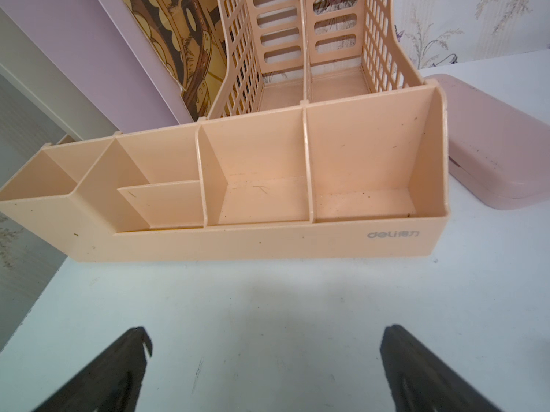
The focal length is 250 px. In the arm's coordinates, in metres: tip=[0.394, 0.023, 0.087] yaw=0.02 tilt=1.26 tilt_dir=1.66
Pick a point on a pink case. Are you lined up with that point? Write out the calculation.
Pink case: at (517, 162)
Where the gripper would land if it went straight down: (294, 381)
Gap right in the image ~ 0.181 m
Gap up in the image ~ 0.114 m
Image right, in the arm's axes = (cos(yaw), sin(yaw)) = (cos(0.02), sin(0.02)) = (1.000, 0.020)
Image up, in the arm's axes = (-sin(yaw), cos(yaw)) = (-0.020, 1.000)
Move = gap right * image right + gap up * image up = 0.181 * (1.000, 0.020) + 0.114 * (-0.020, 1.000) = (0.179, 0.118) m
Goal = tip + move = (0.394, 0.023) + (0.179, 0.118) = (0.573, 0.141) m
Length of the move = sqrt(0.179**2 + 0.118**2) = 0.214 m
Lined up (within 0.02 m)? 0.214 >= 0.02, so no
